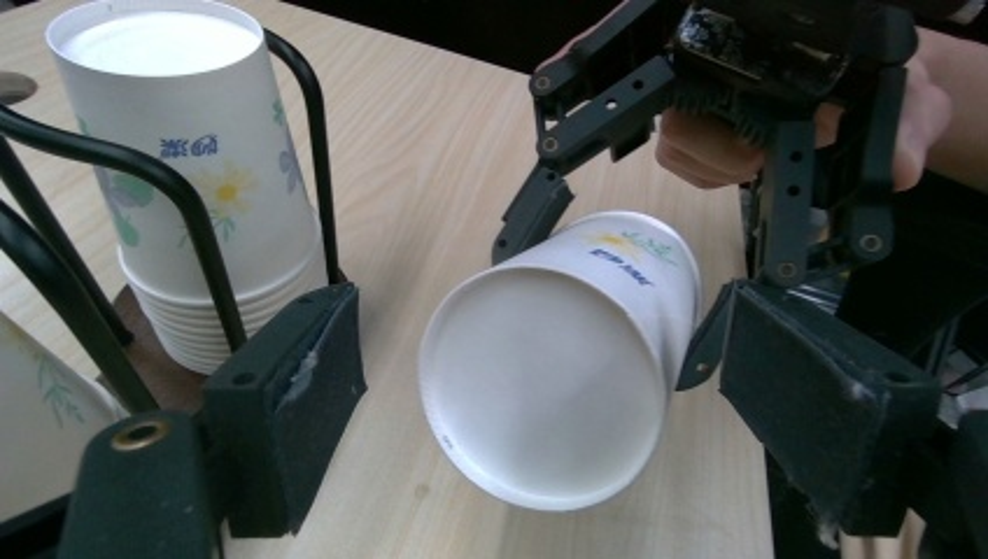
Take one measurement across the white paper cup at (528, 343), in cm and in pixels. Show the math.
Real size ~ 5.1 cm
Endpoints: (436, 314), (671, 389)
Apparent size = sqrt((671 - 436)**2 + (389 - 314)**2) = 247 px
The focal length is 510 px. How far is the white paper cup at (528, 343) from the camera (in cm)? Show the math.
Distance = focal length * real size / apparent size = 510 * 5.1 / 247 = 10.5 cm
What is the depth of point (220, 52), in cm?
14.3
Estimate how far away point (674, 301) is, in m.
0.128
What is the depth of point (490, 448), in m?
0.114
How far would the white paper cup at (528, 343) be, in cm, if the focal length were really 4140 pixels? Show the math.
Distance = focal length * real size / apparent size = 4140 * 5.1 / 247 = 85.5 cm
